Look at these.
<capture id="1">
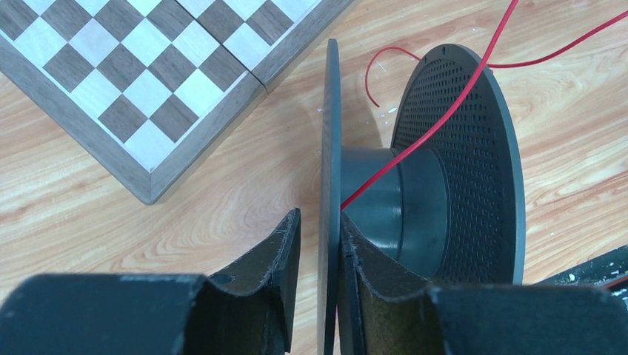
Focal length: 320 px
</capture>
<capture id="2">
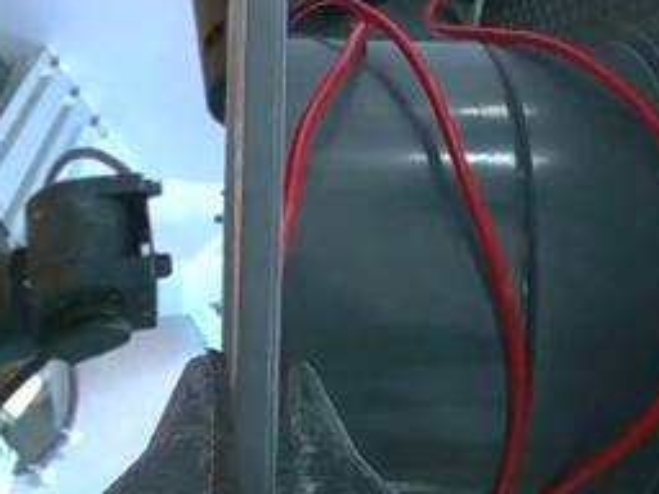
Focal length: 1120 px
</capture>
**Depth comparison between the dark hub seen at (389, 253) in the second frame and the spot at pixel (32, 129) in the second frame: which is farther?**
the spot at pixel (32, 129) in the second frame

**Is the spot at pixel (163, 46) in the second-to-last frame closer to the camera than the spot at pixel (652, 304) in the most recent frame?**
no

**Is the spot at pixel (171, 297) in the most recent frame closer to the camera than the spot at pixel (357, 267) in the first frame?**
no

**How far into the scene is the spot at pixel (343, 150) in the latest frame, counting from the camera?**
about 0.153 m

